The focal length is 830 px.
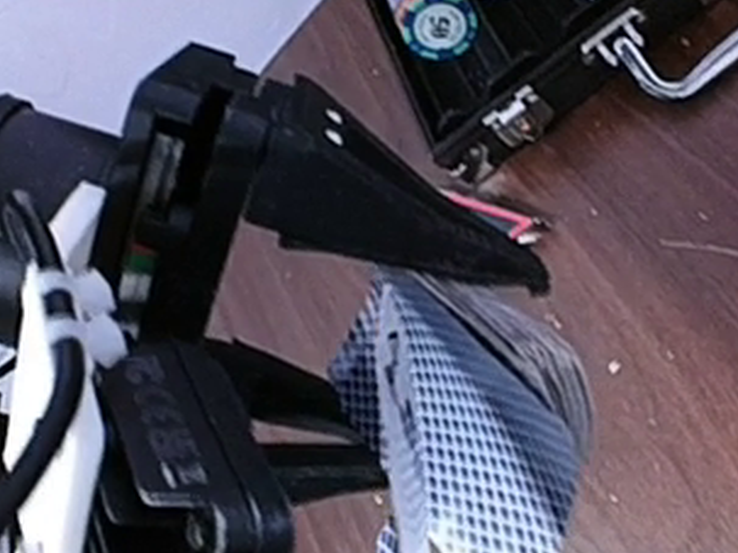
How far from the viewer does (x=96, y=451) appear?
10.5 cm

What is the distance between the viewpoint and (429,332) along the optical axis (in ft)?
0.603

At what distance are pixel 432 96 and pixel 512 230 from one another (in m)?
0.091

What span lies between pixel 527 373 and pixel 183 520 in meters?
0.088

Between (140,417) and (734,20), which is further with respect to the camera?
(734,20)

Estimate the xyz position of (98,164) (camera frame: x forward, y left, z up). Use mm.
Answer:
(170, 58, 24)

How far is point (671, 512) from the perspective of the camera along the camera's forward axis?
0.276 m

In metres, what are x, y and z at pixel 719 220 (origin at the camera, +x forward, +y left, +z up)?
(0.305, -0.137, 0.023)

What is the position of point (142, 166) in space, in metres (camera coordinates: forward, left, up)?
(0.155, 0.044, 0.021)

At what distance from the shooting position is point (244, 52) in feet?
2.061

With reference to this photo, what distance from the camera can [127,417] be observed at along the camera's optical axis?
111 mm

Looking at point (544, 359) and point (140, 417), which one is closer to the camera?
point (140, 417)

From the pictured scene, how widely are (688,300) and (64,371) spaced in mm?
253

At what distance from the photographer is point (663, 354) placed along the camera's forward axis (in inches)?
11.86

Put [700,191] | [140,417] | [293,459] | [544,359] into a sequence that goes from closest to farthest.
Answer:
1. [140,417]
2. [544,359]
3. [293,459]
4. [700,191]

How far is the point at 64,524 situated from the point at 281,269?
1.232 ft

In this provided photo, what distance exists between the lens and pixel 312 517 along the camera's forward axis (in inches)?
15.45

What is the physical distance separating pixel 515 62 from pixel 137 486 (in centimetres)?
29.5

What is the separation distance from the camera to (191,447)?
0.360 feet

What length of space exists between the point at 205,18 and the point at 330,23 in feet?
0.381

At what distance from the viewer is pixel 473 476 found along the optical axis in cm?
17.0

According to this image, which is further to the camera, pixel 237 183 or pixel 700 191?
pixel 700 191

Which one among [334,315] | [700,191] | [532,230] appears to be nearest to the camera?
[700,191]
